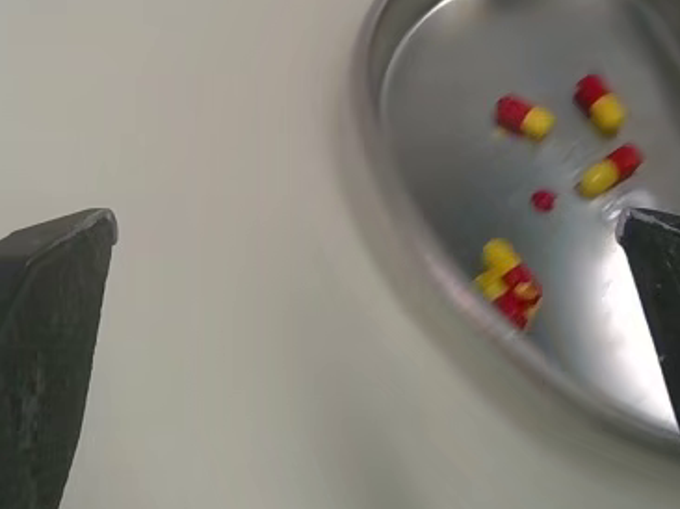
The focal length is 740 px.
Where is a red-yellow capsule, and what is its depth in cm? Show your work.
Position in the image: (615, 168)
Edges: (580, 192), (638, 152)
Span in the image = √((638 − 580)² + (192 − 152)²) = 70 px
True span ≈ 2.0 cm
Distance = focal length × true span ÷ span in the image = 740 × 2.0 ÷ 70 = 21.1 cm
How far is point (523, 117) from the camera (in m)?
0.22
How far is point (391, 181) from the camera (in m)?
0.20
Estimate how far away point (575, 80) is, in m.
0.22
